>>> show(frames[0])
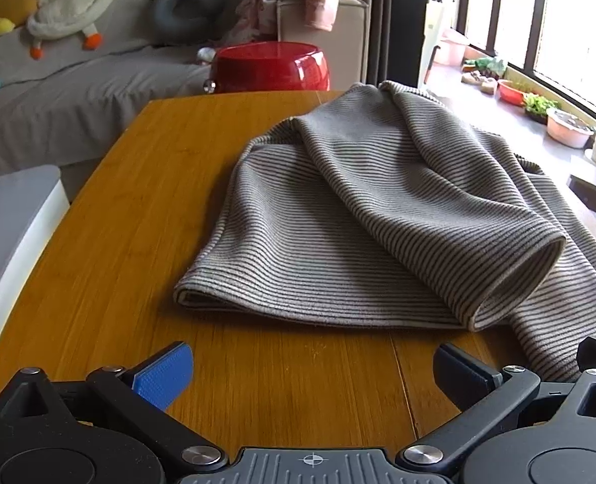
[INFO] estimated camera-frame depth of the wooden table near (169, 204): 321 mm
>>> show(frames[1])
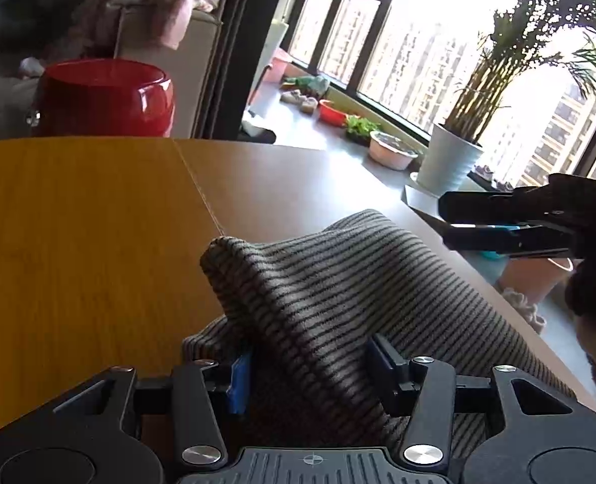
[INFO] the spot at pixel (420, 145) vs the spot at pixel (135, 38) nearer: the spot at pixel (135, 38)
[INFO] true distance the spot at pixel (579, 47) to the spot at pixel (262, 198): 2099 mm
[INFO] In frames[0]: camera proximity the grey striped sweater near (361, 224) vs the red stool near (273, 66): the grey striped sweater
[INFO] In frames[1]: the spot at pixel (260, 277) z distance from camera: 132 mm
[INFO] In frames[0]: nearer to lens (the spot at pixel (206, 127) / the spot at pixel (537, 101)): the spot at pixel (206, 127)
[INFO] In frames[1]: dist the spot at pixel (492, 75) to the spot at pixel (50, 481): 2191 mm
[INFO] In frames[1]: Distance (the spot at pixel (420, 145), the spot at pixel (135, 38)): 2110 mm
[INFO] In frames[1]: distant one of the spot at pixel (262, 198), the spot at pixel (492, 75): the spot at pixel (492, 75)
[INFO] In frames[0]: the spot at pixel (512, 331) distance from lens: 209 mm
